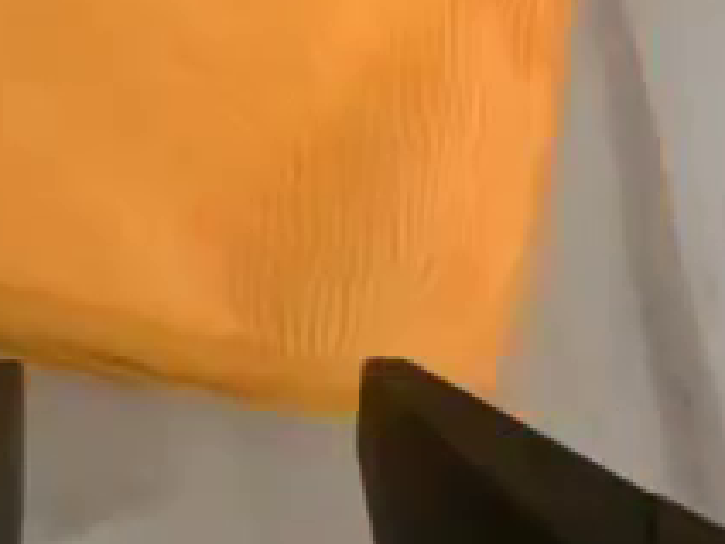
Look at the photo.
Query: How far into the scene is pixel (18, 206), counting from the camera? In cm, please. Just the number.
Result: 14.6
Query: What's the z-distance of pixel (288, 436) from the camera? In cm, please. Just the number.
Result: 18.6
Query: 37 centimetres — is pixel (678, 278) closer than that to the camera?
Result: yes
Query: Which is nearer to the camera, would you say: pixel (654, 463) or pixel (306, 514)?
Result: pixel (306, 514)
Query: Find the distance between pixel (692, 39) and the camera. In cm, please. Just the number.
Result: 22.1
